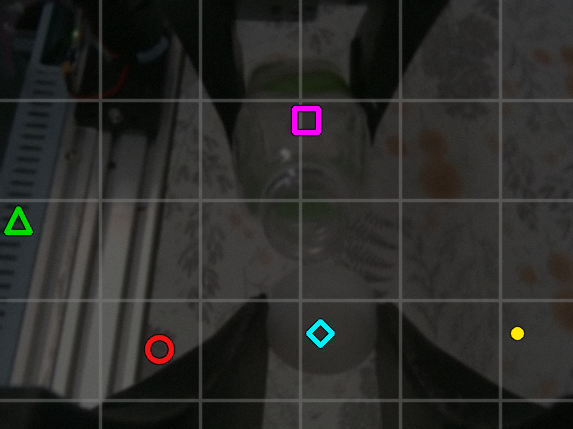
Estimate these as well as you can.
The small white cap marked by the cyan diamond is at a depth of 13.7 centimeters.
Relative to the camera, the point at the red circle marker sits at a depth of 39.7 centimeters.
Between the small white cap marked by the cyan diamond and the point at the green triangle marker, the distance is 36.8 centimeters.
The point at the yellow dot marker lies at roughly 42.9 centimeters from the camera.
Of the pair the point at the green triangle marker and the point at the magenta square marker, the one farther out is the point at the green triangle marker.
